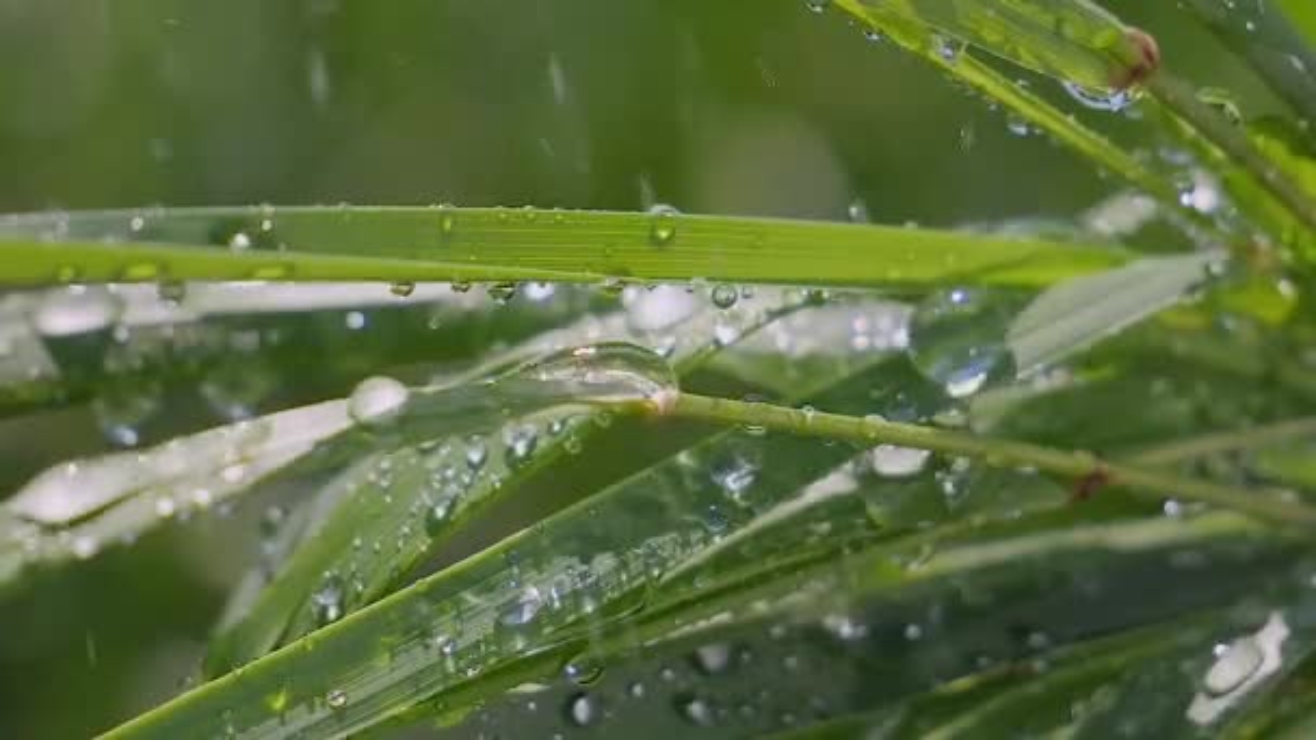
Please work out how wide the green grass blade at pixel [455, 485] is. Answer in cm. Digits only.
0.5

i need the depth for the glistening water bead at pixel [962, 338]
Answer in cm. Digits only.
14.8

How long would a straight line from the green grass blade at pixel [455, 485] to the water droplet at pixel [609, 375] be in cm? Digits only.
1.4

